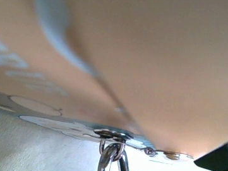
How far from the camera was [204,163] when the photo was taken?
0.547 ft

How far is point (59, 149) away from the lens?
13.8 cm

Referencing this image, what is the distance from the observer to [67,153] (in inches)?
5.89

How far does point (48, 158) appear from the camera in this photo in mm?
128
